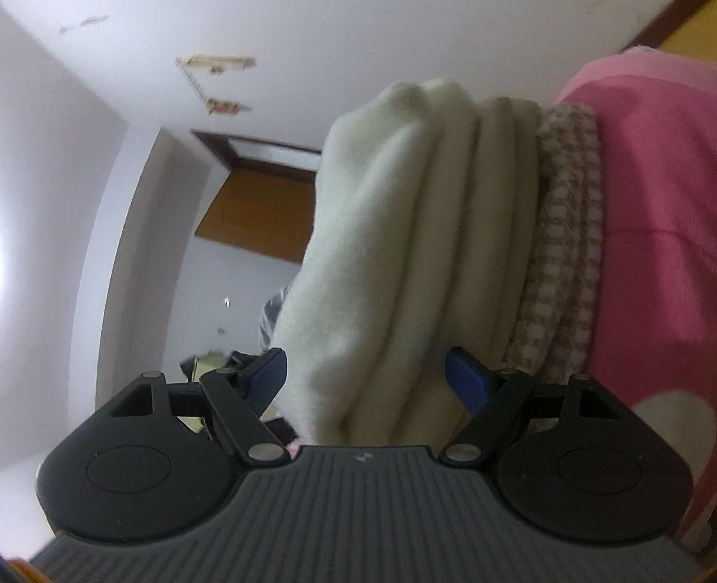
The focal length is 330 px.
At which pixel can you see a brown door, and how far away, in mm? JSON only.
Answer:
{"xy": [265, 220], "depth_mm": 2654}

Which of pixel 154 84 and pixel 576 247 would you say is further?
pixel 154 84

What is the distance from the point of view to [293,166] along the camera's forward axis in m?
2.902

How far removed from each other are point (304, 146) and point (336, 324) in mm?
2108

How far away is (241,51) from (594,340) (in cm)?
152.7

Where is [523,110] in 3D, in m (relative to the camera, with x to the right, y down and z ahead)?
(0.093, -0.096, 0.160)

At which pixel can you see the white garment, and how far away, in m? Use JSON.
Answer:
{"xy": [403, 251], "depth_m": 0.141}

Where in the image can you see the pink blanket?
[650,224]

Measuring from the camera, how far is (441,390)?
14.2cm

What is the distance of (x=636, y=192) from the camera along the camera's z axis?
0.448 ft

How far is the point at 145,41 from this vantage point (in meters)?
1.010

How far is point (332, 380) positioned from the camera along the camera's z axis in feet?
0.414

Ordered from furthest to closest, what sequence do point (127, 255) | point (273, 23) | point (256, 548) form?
point (127, 255) → point (273, 23) → point (256, 548)

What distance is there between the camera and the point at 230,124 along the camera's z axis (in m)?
1.878

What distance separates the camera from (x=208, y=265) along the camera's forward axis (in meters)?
2.870

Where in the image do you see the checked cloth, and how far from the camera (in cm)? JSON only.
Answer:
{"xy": [560, 269], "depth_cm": 15.3}

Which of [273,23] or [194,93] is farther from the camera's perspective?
[194,93]

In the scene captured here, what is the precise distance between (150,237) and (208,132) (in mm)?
1130

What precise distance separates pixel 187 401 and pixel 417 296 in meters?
0.096

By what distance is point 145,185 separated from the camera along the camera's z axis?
7.140 feet

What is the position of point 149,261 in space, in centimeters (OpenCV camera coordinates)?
(-197.7, -14.7, 266.7)
